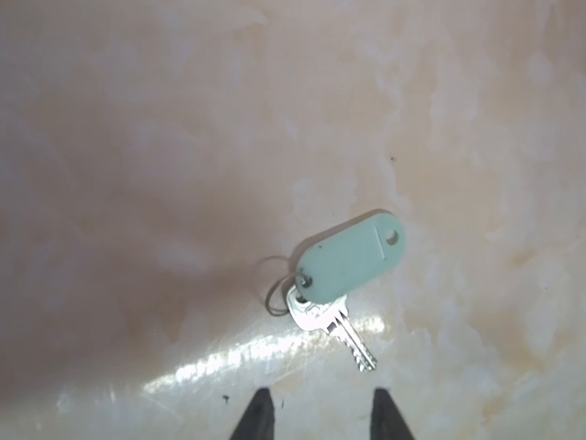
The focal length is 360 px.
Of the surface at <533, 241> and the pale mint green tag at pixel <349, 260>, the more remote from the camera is the surface at <533, 241>.
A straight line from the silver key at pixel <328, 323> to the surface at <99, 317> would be 8 cm long.
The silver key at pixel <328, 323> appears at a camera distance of 14 cm.
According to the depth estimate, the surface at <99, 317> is 12 cm from the camera.
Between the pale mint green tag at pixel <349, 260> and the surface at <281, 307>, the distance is 3 cm.
